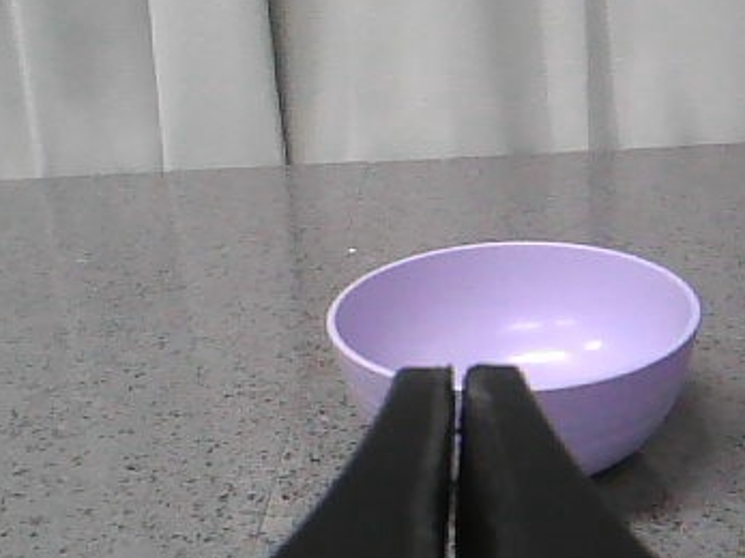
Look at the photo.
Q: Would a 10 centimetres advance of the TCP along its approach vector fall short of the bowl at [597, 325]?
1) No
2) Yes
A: 2
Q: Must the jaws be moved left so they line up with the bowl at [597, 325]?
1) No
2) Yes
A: 1
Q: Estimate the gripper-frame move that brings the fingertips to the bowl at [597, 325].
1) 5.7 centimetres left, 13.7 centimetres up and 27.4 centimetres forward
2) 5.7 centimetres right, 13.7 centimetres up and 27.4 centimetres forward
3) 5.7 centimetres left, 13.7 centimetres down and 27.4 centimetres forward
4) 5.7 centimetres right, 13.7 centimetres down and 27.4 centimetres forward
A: 4
